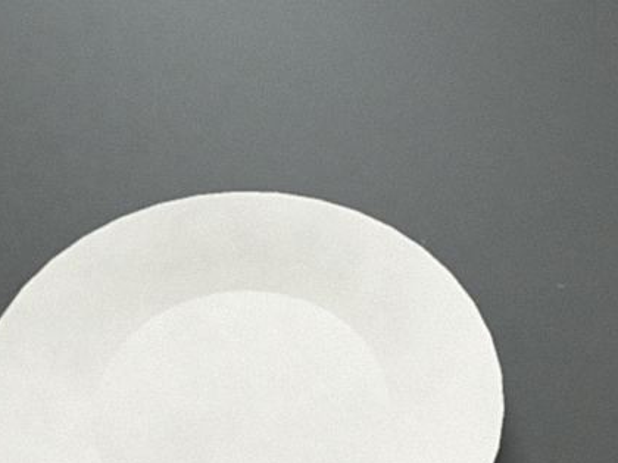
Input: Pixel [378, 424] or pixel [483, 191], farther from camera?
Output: pixel [483, 191]
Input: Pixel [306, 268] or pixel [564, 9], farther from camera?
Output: pixel [564, 9]
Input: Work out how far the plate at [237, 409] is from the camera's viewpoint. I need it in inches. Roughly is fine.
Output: roughly 24 inches
